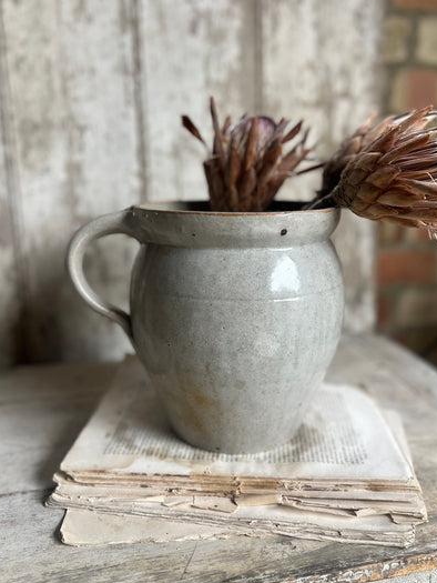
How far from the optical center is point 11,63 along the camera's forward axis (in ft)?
2.44

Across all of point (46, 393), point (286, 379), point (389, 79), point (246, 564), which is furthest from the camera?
point (389, 79)

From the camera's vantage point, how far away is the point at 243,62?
82cm

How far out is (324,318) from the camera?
0.48 metres

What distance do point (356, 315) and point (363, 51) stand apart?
1.41 ft

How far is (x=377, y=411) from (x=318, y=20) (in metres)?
0.60

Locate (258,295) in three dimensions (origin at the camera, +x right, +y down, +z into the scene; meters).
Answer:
(0.03, 0.00, 0.45)

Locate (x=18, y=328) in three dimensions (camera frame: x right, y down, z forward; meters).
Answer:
(-0.30, 0.06, 0.82)

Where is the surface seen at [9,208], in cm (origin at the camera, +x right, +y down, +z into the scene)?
(-30, -12, 78)

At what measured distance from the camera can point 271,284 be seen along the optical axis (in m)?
0.45

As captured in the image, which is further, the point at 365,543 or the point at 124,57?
the point at 124,57

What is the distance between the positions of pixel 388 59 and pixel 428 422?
2.33 feet

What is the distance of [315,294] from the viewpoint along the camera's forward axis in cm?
47

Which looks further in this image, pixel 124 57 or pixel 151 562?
pixel 124 57

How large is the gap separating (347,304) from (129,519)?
1.93ft

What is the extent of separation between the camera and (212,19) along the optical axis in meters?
0.79

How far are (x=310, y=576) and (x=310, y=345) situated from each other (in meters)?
0.18

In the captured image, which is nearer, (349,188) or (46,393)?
(349,188)

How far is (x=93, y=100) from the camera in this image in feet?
2.55

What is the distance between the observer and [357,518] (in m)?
0.43

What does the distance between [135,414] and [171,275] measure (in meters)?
0.19

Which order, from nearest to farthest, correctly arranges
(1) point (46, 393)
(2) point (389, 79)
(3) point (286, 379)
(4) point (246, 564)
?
(4) point (246, 564) → (3) point (286, 379) → (1) point (46, 393) → (2) point (389, 79)

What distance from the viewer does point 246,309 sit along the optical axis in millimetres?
452
